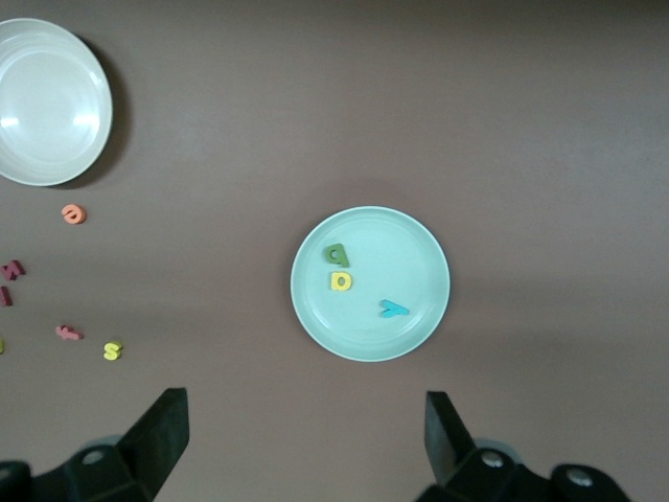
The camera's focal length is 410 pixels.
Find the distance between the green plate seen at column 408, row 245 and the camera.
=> 0.513 m
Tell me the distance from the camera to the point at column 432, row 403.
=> 0.138 m
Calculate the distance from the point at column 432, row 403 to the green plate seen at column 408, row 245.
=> 0.384 m
